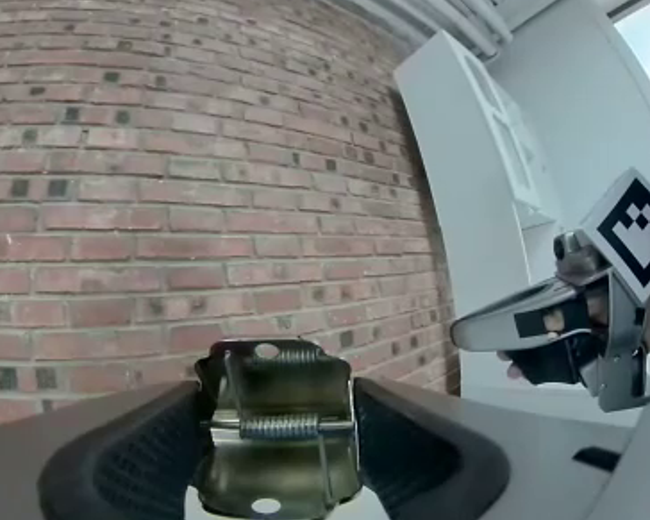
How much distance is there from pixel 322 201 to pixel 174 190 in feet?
1.250

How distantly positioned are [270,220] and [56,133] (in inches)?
20.78

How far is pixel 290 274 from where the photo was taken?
2.036 ft

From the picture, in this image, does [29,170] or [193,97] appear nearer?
[29,170]

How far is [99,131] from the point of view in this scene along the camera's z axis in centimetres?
42.1

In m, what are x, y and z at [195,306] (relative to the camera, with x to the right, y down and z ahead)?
(-0.250, 0.093, 0.483)

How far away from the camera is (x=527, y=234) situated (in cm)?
72.5

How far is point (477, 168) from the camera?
82.3cm

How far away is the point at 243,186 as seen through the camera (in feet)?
1.960

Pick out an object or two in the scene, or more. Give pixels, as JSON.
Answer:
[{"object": "brass spring clip", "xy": [275, 433]}]

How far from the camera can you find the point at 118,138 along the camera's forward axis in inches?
17.52

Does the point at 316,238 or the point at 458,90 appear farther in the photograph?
the point at 458,90

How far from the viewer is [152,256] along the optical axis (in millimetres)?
452

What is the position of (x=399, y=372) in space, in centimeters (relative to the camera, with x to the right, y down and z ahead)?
(22.2, 32.6, 76.3)

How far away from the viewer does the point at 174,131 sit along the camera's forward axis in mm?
522

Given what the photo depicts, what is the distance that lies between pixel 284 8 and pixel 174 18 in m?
0.525

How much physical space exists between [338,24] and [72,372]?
160.5cm

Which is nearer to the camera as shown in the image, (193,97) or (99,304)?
(99,304)
